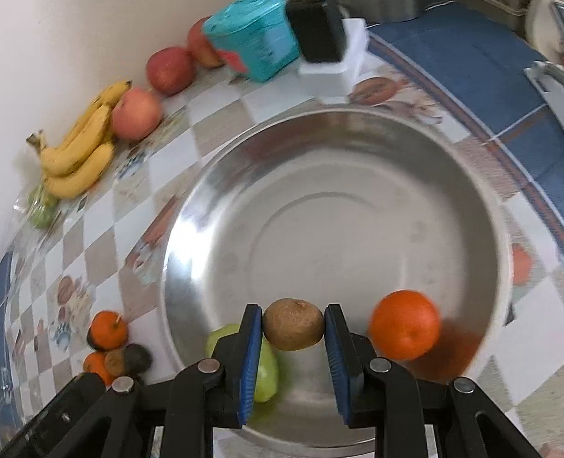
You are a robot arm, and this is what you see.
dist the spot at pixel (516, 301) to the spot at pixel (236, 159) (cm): 22.9
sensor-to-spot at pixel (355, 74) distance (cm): 23.8
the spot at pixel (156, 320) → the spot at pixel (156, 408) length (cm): 17.7
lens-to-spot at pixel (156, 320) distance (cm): 22.1
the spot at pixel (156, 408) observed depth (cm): 6.3
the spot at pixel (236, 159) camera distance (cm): 21.9
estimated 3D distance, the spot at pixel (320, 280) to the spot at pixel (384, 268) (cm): 4.3
